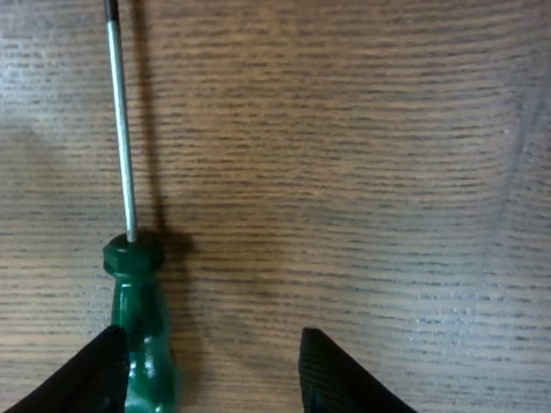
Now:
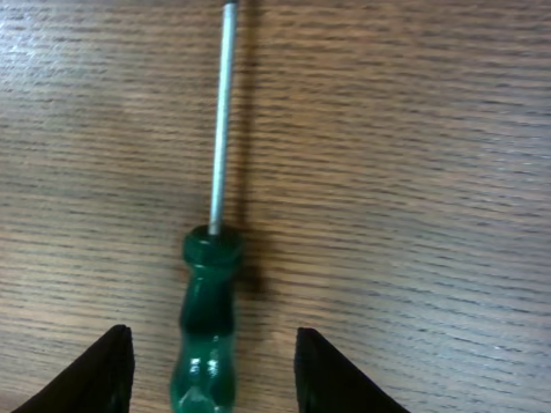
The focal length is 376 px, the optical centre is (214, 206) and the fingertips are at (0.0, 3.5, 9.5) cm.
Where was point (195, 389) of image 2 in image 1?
[133, 393]
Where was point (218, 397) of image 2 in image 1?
[158, 398]
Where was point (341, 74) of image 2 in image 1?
[231, 77]
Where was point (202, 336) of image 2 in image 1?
[133, 340]
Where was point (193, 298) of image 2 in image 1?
[121, 304]
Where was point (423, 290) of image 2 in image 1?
[342, 274]
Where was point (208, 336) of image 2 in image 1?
[141, 339]
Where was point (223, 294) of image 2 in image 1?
[150, 298]
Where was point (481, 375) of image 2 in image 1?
[408, 349]
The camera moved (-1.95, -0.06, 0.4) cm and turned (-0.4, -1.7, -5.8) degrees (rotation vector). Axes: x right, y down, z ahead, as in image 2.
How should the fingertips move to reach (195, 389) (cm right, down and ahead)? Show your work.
Match in image 1: (133, 393)
Lens distortion: small
With the camera's turn undone = (133, 393) rotated by (0.4, 1.7, 5.8) degrees = (127, 380)
Parallax in x = 127 − 195 = -68 px
Pixels from centre = 127 − 214 = -87 px
Depth = (focal length × move right − pixels from centre × move ahead) ÷ parallax = (376 × (-1.95) − (-87) × 0.4) ÷ (-68) = (-733.2 − (-34.8)) ÷ (-68) = -698.4 ÷ (-68) = 10.3 cm
Right of the camera = (x − centre x) × depth ÷ focal length = (195 − 214) × 10.3 ÷ 376 = -0.5 cm
Down from the camera = (y − centre y) × depth ÷ focal length = (389 − 206) × 10.3 ÷ 376 = 5.0 cm
From the fingertips = (right, down, depth) − fingertips = (-0.5, 5.0, 10.3) − (0.0, 3.5, 9.5) = (-0.5, 1.5, 0.8) cm
Would the fingertips close on that exact spot? maybe
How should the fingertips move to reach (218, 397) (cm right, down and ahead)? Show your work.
Match in image 1: (158, 398)
Lens distortion: small
With the camera's turn undone = (158, 398) rotated by (0.4, 1.7, 5.8) degrees = (151, 388)
Parallax in x = 151 − 218 = -67 px
Pixels from centre = 151 − 214 = -63 px
Depth = (focal length × move right − pixels from centre × move ahead) ÷ parallax = (376 × (-1.95) − (-63) × 0.4) ÷ (-67) = (-733.2 − (-25.2)) ÷ (-67) = -708 ÷ (-67) = 10.6 cm
Right of the camera = (x − centre x) × depth ÷ focal length = (218 − 214) × 10.6 ÷ 376 = 0.1 cm
Down from the camera = (y − centre y) × depth ÷ focal length = (397 − 206) × 10.6 ÷ 376 = 5.4 cm
From the fingertips = (right, down, depth) − fingertips = (0.1, 5.4, 10.6) − (0.0, 3.5, 9.5) = (0.1, 1.9, 1.1) cm
Would the fingertips close on that exact spot? no
